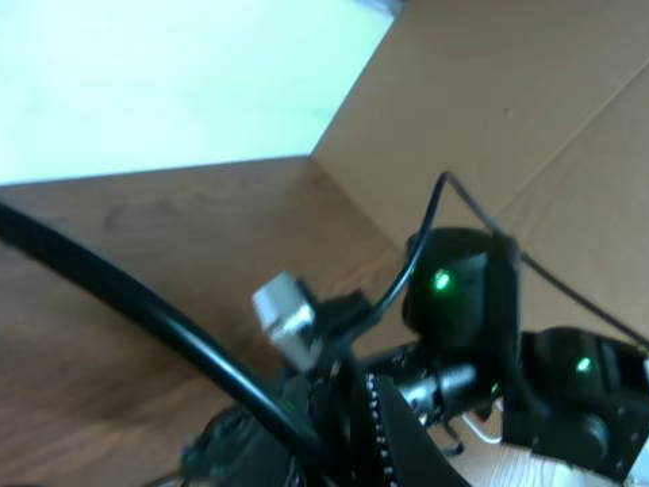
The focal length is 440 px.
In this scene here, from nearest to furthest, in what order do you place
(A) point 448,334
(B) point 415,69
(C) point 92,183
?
1. (A) point 448,334
2. (C) point 92,183
3. (B) point 415,69

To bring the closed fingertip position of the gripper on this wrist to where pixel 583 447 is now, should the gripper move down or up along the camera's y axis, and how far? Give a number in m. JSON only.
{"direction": "down", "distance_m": 0.078}

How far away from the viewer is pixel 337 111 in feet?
3.257

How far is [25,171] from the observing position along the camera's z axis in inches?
22.02

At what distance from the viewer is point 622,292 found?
75.5 centimetres

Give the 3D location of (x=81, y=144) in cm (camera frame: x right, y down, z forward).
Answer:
(-31.8, -13.1, 58.7)

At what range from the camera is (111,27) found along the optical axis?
0.496 metres

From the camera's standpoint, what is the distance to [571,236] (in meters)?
0.781

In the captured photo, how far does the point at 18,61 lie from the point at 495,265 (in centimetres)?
50.1

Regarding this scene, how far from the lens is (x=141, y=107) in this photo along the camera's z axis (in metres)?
0.610

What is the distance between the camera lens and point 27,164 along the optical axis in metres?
0.554

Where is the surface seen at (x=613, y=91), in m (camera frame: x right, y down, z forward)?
(0.468, -0.247, 0.688)

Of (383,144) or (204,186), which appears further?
(383,144)

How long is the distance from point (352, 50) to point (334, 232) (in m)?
0.357

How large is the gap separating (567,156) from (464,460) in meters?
0.535

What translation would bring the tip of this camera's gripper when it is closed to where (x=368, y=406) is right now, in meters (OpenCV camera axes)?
(0.005, -0.003, -0.014)

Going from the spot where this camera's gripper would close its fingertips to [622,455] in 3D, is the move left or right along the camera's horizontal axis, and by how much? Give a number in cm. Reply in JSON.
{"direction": "right", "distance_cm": 16.3}

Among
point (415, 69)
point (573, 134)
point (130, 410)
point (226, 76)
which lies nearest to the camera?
point (130, 410)

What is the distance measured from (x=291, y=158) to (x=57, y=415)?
2.333 feet

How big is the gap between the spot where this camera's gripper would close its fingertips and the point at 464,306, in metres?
0.174

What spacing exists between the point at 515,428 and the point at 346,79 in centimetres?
81.1

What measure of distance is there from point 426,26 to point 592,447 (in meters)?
0.803

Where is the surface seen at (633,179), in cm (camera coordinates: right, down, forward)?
(51.4, -10.7, 70.4)

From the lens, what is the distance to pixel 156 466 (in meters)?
0.425

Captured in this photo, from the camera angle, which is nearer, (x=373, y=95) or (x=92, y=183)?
(x=92, y=183)

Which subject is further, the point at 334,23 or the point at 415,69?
the point at 415,69

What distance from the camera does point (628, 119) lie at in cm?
68.7
